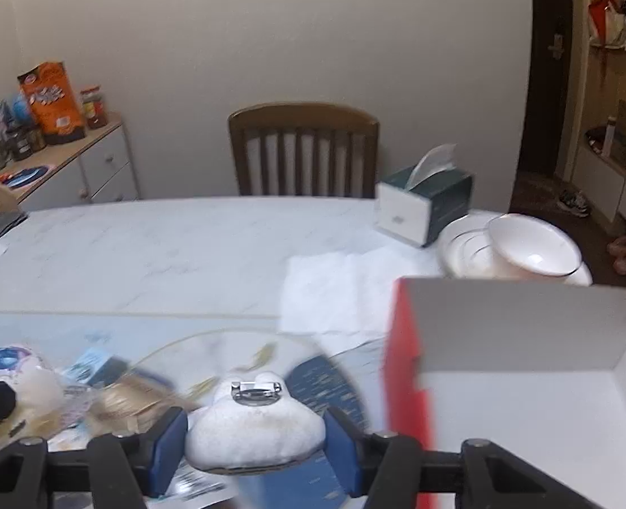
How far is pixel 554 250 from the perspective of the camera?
43.8cm

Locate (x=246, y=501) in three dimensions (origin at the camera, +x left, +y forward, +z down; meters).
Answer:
(0.046, 0.274, 0.183)

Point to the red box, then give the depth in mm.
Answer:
[548, 383], 366 mm

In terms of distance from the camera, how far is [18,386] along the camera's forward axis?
16.3 centimetres

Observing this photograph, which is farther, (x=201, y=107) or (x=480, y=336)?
(x=201, y=107)

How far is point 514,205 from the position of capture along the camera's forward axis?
244.4 centimetres

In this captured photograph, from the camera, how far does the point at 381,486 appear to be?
0.230 feet

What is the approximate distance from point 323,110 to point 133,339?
94.2 cm

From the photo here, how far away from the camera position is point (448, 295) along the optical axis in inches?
13.27

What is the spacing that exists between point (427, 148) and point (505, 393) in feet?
3.447

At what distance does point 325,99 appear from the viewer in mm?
1215

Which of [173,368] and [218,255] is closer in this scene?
[173,368]

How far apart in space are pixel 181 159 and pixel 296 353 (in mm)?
1087

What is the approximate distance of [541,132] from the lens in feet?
8.856

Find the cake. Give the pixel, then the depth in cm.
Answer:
(28, 383), 16.8 cm

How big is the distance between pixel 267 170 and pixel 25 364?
3.943 feet

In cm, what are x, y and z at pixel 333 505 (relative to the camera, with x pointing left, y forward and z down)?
(-2.0, 27.2, 18.4)

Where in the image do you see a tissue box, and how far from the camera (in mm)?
(427,205), 538 mm

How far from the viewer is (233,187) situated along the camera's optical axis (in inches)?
54.28

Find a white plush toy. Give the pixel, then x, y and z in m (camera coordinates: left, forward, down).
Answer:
(254, 428), at (0.018, 0.124, 0.055)

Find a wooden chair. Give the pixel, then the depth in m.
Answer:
(302, 151), 1.299 m

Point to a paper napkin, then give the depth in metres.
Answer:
(333, 293), 0.483 metres

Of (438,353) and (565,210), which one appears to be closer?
(438,353)
